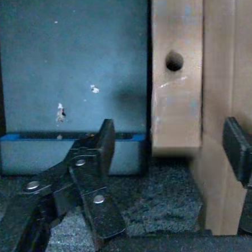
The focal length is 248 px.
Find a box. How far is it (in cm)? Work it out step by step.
Location: (175, 101)
Edges: (152, 68), (202, 68)
Apparent span = 202 - 152 = 50 px
Actual span ≈ 4.7 cm
Distance = focal length × actual span / apparent span = 248 × 4.7 / 50 = 23.3 cm
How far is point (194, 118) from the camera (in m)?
0.244
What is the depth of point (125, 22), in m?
0.268
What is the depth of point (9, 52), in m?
0.272
